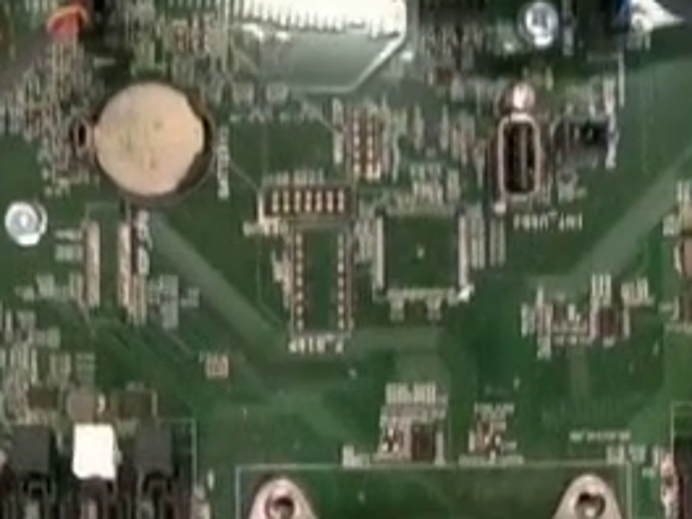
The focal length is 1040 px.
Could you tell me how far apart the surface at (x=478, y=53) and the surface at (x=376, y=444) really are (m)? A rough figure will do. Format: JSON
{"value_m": 0.07}
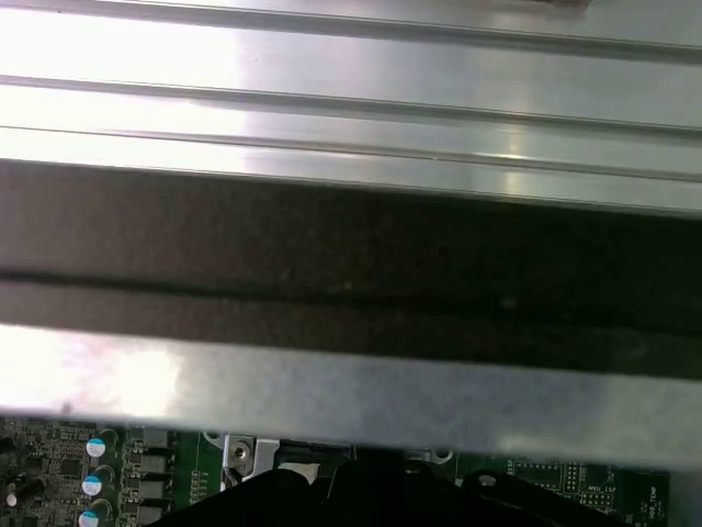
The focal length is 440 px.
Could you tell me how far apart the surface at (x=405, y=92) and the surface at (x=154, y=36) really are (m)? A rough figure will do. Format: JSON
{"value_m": 0.12}
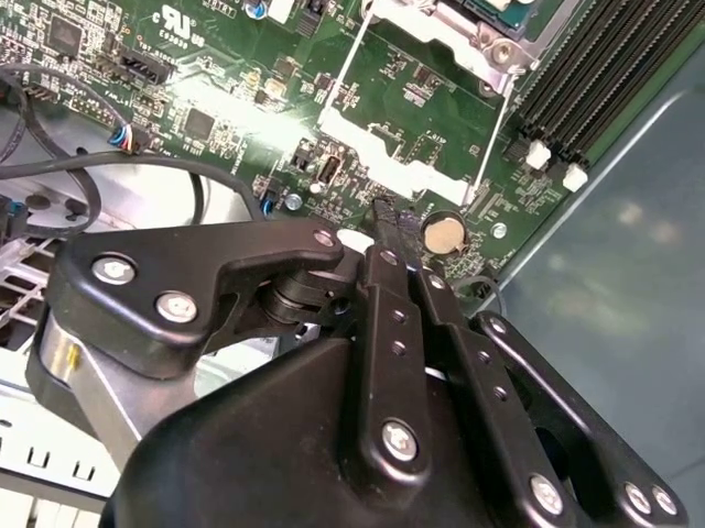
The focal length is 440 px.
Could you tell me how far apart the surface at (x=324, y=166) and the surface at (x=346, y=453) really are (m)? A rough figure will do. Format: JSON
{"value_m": 0.14}
